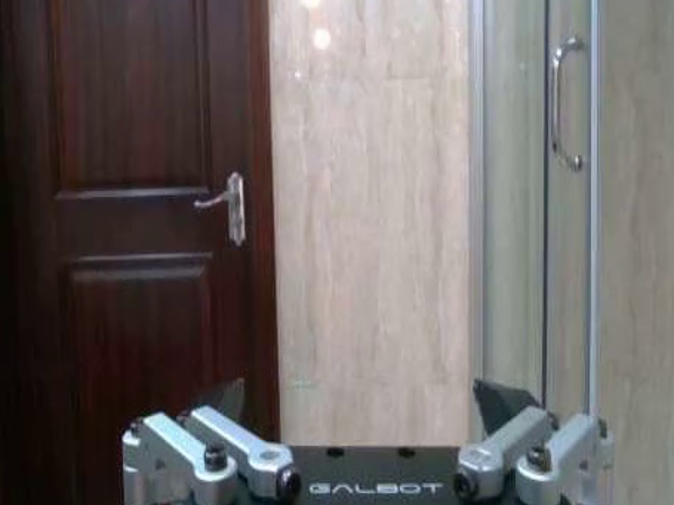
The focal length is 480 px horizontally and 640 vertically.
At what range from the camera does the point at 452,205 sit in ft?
4.143

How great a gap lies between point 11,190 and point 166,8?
0.577 meters

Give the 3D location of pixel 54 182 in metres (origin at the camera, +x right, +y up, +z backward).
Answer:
(-0.795, 0.147, -1.326)

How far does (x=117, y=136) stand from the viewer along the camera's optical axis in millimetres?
1323

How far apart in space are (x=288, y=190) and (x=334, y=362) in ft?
1.186

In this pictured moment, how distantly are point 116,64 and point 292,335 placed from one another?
0.743 metres

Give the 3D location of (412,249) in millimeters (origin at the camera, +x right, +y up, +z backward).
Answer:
(195, 8, -1267)

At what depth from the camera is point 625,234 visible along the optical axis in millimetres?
1284

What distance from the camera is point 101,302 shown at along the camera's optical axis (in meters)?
1.358

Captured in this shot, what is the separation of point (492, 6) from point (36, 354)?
1435 mm

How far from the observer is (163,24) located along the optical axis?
4.275 ft

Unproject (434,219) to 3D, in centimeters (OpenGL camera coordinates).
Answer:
(25.4, 6.7, -126.4)

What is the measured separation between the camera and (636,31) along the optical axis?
1.243 m

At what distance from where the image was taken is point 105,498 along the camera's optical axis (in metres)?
1.406

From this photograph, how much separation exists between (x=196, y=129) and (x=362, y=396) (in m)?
0.713

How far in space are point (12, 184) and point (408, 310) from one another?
3.685 feet

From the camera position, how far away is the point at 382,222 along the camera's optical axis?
126.0 cm

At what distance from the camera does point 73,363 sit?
136.9 cm
